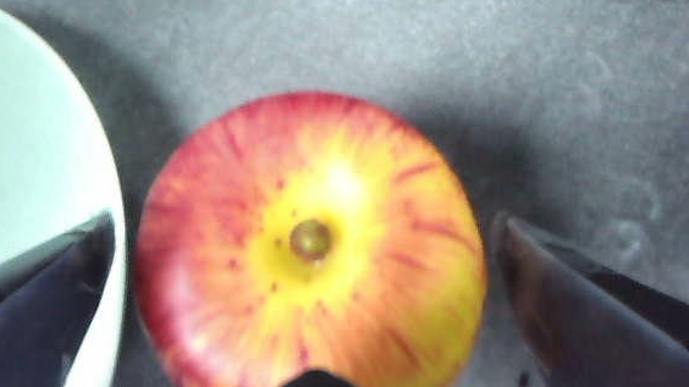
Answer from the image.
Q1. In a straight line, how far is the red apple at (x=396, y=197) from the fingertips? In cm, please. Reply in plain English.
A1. Measured at the fingertips, my distance to the red apple at (x=396, y=197) is 4.2 centimeters.

